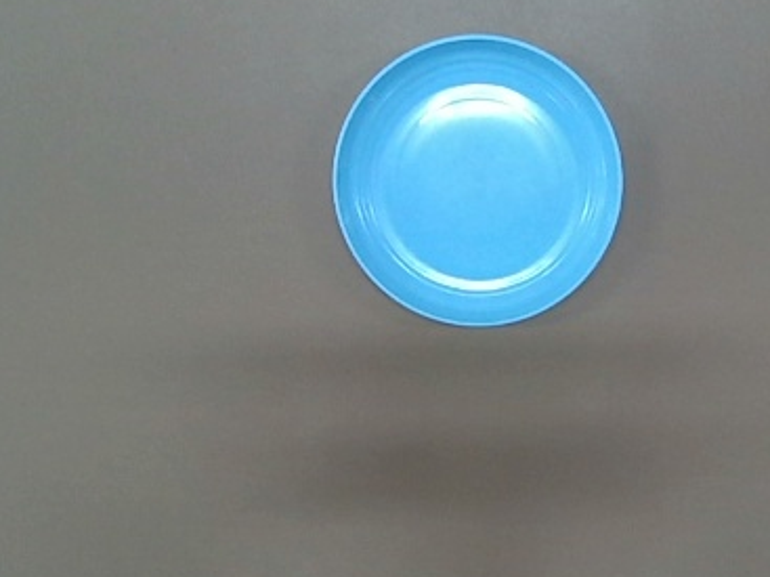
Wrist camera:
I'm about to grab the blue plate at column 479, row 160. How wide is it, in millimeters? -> Around 197mm.
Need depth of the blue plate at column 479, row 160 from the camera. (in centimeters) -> Around 56.9cm.
